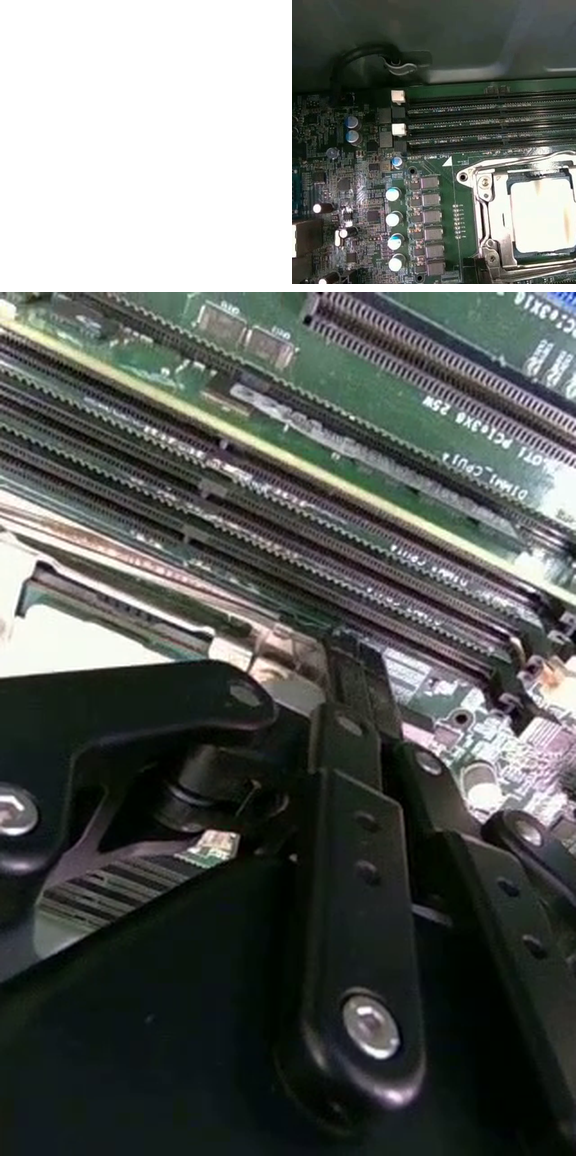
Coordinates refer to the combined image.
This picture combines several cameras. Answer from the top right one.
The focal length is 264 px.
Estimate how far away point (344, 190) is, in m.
0.165
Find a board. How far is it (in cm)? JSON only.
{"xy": [435, 220], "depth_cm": 15.9}
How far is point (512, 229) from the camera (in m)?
0.161
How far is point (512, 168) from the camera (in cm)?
16.9
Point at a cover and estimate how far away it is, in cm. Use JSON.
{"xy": [484, 193], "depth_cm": 16.5}
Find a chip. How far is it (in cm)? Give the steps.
Pixel: (545, 214)
Opposite edges: (543, 178), (548, 251)
Size in pixels = √((548 - 543)² + (251 - 178)²) = 73 px
Physical size ≈ 4.4 cm
Depth = focal length · physical size / size in pixels = 264 · 4.4 / 73 = 15.9 cm
